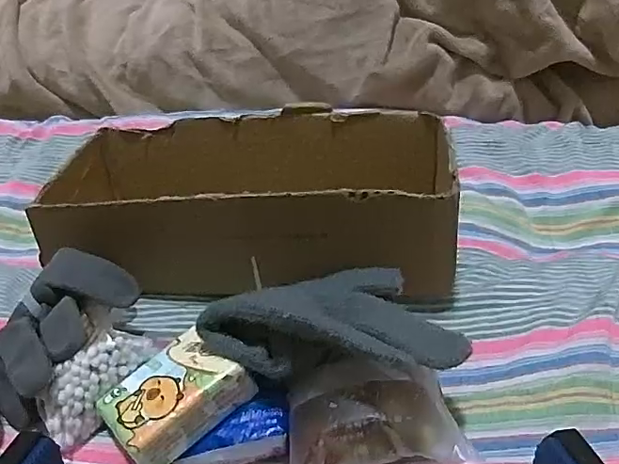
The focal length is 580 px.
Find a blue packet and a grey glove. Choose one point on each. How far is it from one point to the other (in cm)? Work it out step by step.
Blue packet: pixel (245, 433), depth ≈ 24.9 cm
Grey glove: pixel (335, 324), depth ≈ 23.7 cm
Difference in the image plane ≈ 6.3 cm
Depth difference = 24.9 - 23.7 = 1.2 cm
Distance = sqrt(difference in the image plane^2 + depth difference^2) = sqrt(6.3^2 + 1.2^2) = 6.4 cm
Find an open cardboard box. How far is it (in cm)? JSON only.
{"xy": [245, 222], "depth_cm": 30.5}
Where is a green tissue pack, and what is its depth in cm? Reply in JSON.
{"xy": [172, 396], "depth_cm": 24.3}
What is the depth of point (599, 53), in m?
0.468
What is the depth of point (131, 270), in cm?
33.8
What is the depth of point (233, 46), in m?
0.530
